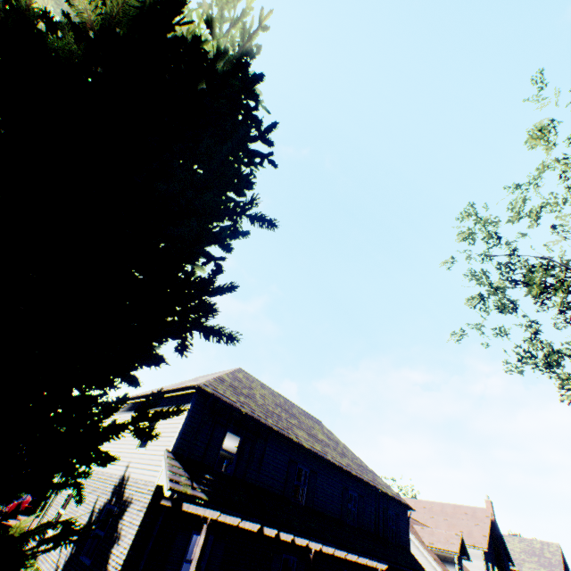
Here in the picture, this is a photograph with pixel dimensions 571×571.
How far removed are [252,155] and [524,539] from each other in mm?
67919

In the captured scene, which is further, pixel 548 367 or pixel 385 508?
pixel 385 508

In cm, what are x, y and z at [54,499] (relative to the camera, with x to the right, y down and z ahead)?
(-1188, 1100, 1470)

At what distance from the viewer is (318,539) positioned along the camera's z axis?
1291 cm

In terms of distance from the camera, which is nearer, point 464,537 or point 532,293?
point 532,293

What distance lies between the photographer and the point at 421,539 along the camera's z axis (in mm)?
26766

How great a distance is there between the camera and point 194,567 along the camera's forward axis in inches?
283

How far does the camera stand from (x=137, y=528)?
30.0 feet

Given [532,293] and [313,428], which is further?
[313,428]

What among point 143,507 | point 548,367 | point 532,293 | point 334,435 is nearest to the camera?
point 143,507

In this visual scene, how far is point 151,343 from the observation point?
112 centimetres

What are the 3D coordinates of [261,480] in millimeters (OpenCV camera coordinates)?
(-1082, 8919, 13062)

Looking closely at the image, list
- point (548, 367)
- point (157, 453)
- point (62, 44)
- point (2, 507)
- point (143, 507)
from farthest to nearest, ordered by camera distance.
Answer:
1. point (2, 507)
2. point (548, 367)
3. point (157, 453)
4. point (143, 507)
5. point (62, 44)

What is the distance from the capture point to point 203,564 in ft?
33.7

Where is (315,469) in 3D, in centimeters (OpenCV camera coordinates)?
(165, 1017, 1577)

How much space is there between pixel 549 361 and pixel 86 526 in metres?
18.1

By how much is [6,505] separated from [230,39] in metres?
57.9

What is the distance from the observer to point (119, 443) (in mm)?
13758

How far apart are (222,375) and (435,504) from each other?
4060cm

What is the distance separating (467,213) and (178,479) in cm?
1993

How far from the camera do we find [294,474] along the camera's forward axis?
14.6 meters

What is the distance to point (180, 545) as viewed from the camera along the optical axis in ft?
32.3

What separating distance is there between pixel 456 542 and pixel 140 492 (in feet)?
98.4
